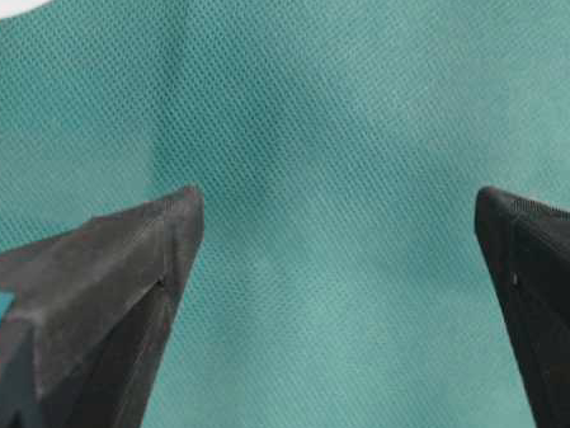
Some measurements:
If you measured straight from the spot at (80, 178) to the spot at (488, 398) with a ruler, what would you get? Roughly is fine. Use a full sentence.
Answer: The spot at (80, 178) and the spot at (488, 398) sit about 5 in from each other.
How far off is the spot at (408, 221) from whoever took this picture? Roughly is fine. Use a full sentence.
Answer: Relative to the camera, the spot at (408, 221) sits at a depth of 8 in.
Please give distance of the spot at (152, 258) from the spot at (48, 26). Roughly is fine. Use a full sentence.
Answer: A straight line from the spot at (152, 258) to the spot at (48, 26) would be 3 in long.
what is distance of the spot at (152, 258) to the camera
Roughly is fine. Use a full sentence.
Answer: The depth of the spot at (152, 258) is 5 in.
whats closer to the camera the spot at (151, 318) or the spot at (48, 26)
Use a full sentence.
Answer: Between the spot at (48, 26) and the spot at (151, 318), the nearer to the camera turns out to be the spot at (151, 318).
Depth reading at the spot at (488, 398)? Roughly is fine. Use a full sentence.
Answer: In this image, the depth of the spot at (488, 398) is roughly 9 in.
